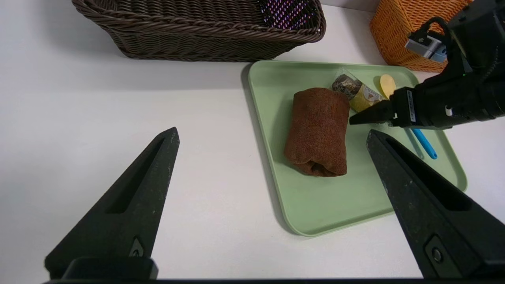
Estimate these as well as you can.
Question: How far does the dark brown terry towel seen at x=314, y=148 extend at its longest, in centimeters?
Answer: 12.2 cm.

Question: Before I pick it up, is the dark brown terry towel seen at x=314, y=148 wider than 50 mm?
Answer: Yep.

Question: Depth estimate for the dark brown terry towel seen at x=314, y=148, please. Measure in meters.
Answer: 0.315 m.

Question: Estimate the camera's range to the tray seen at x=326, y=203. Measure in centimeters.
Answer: 35.1 cm.

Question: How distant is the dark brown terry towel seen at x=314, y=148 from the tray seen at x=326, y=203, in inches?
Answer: 3.5 in.

